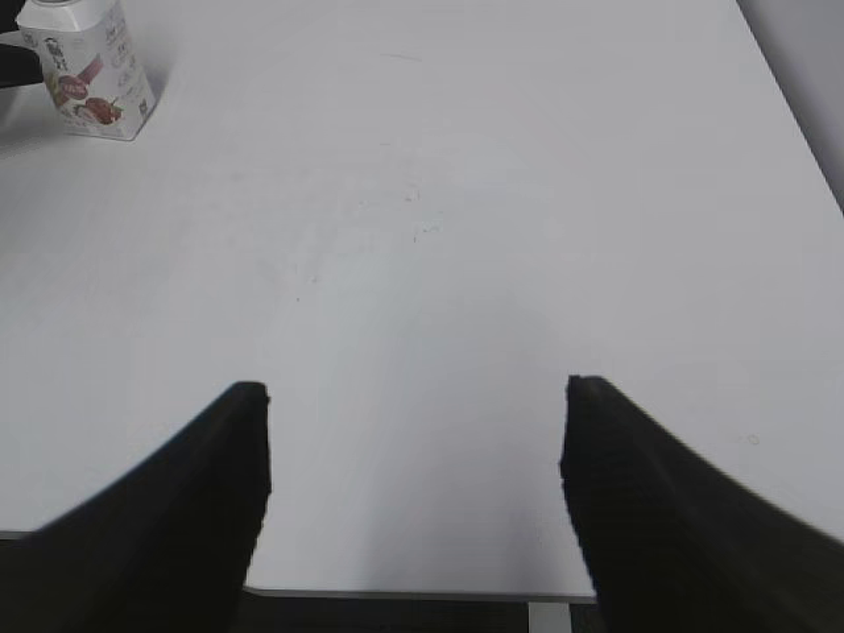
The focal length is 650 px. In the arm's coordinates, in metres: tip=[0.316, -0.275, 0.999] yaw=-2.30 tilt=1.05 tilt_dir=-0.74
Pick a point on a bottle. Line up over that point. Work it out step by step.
Bottle: at (94, 78)
Spot straight below the gripper: below the image
Offset right in the image ≈ -0.213 m
Offset up in the image ≈ 0.336 m
Image right, in the arm's axes = (cos(yaw), sin(yaw)) = (cos(-2.30), sin(-2.30)) = (-0.666, -0.746)
Image up, in the arm's axes = (-sin(yaw), cos(yaw)) = (0.746, -0.666)
Move = offset right · image right + offset up · image up = -0.213 · (-0.666, -0.746) + 0.336 · (0.746, -0.666) = (0.393, -0.065) m
Goal = tip + move = (0.316, -0.275) + (0.393, -0.065) = (0.709, -0.340) m
Distance to move = √(0.393² + (-0.065)²) = 0.398 m
Lined up before moving (within 0.02 m)? 0.398 ≥ 0.02, so no
